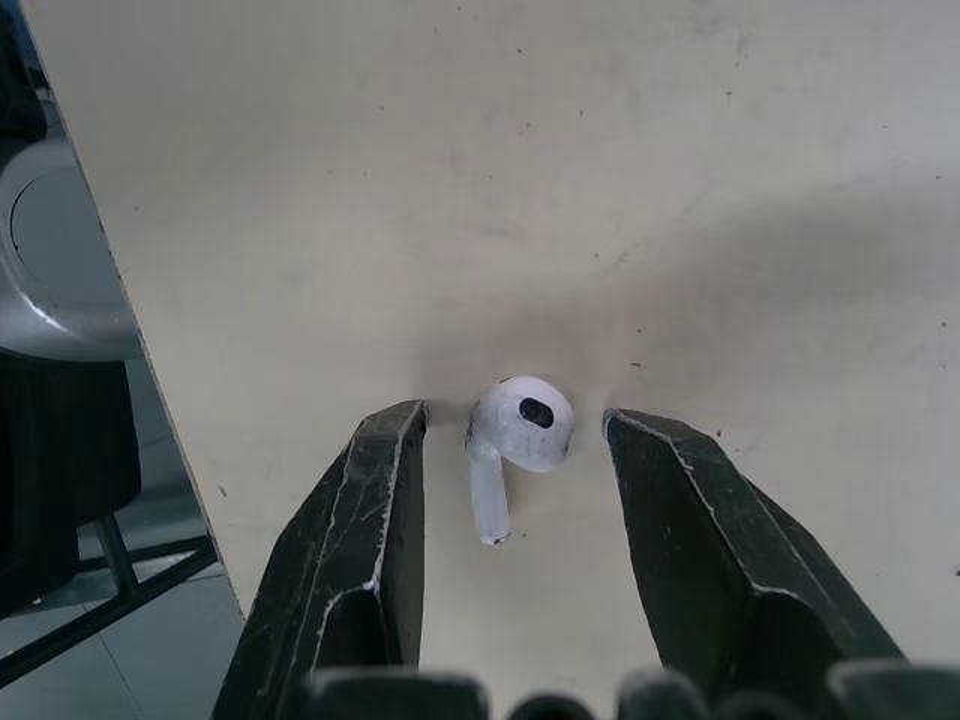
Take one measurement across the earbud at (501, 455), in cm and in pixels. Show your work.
Actual span ≈ 2.4 cm
Endpoints: (471, 499), (551, 387)
Apparent span = √((551 - 471)² + (499 - 387)²) = 138 px
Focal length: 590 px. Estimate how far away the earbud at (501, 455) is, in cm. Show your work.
Distance from the camera = focal length × actual span / apparent span = 590 × 2.4 / 138 = 10.3 cm
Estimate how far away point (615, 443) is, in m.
0.096
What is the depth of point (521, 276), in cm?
9.5
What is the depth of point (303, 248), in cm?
9.5
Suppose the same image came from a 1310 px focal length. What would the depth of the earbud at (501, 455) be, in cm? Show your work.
Distance from the camera = focal length × actual span / apparent span = 1310 × 2.4 / 138 = 22.8 cm
